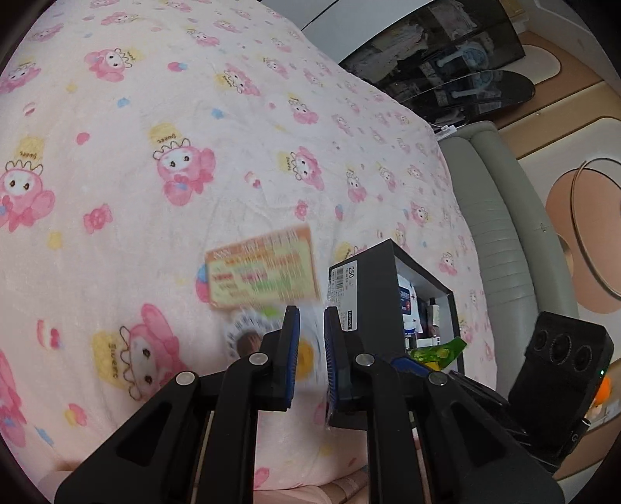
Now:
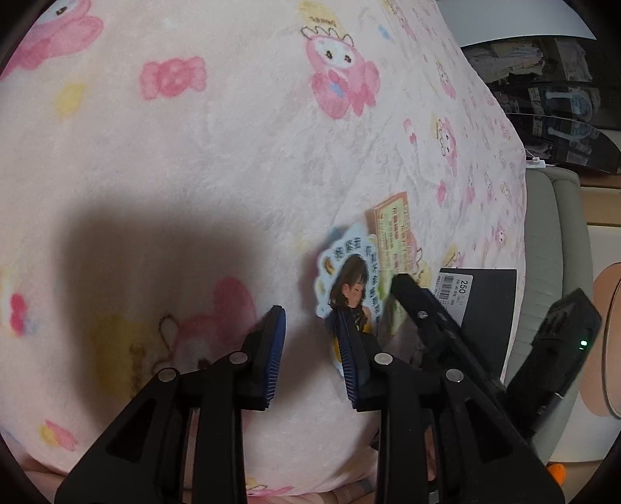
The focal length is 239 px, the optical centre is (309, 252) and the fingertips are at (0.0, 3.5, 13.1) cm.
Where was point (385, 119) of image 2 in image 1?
[224, 185]
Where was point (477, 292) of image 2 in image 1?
[363, 271]
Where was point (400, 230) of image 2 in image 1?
[257, 252]
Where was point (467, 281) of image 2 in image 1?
[353, 266]
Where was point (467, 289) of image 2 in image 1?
[354, 272]
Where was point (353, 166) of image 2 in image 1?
[203, 228]
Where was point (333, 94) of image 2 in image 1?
[179, 190]
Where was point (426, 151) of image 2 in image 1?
[275, 186]
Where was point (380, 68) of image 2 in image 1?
[215, 149]
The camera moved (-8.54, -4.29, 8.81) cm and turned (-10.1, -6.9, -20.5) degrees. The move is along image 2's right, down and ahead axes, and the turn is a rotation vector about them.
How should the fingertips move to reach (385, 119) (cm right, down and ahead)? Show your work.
Match in image 1: (224, 185)
Lens distortion: too large to triangulate
Depth ≈ 15.7 cm
Right of the camera ≈ 5.9 cm
Down from the camera ≈ -10.3 cm
Offset = (right, down, depth) - fingertips = (5.9, -10.3, 15.7) - (0.0, 3.5, 13.1) = (5.9, -13.8, 2.6) cm
Between the fingers? no
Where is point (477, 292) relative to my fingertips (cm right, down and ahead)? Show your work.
Match in image 1: (363, 271)
Lens distortion: too large to triangulate
Depth ≈ 21.7 cm
Right of the camera ≈ 19.0 cm
Down from the camera ≈ 4.5 cm
Offset = (right, down, depth) - fingertips = (19.0, 4.5, 21.7) - (0.0, 3.5, 13.1) = (19.0, 1.0, 8.6) cm
Between the fingers? no
